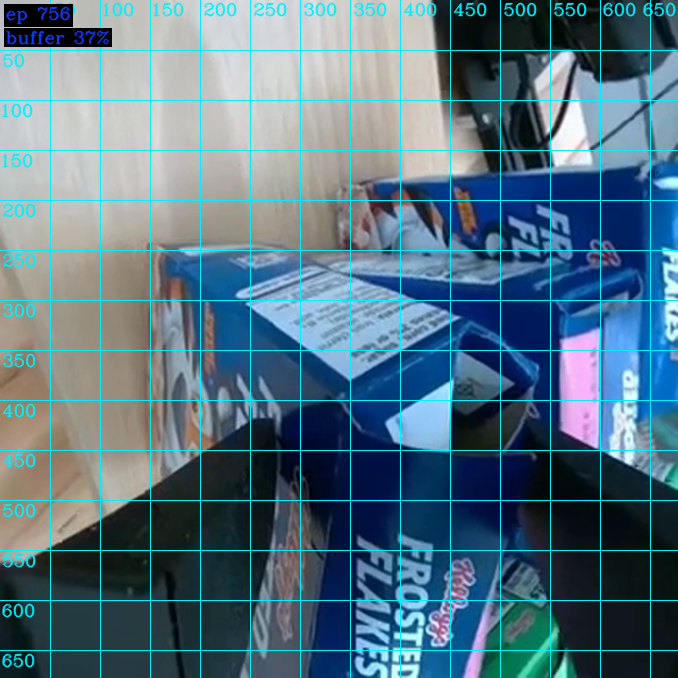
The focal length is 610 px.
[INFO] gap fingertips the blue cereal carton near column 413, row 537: 0.024 meters
